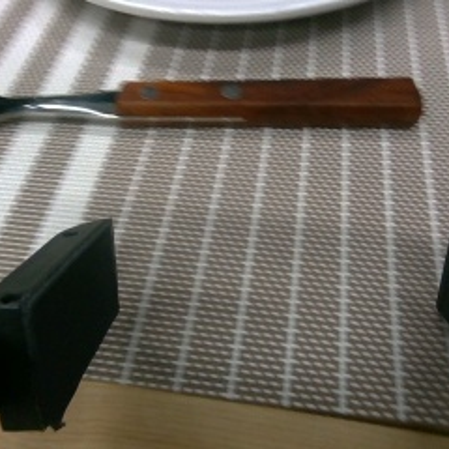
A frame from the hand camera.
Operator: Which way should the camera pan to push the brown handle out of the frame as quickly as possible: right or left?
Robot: left
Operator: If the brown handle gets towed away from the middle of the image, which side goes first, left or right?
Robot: right
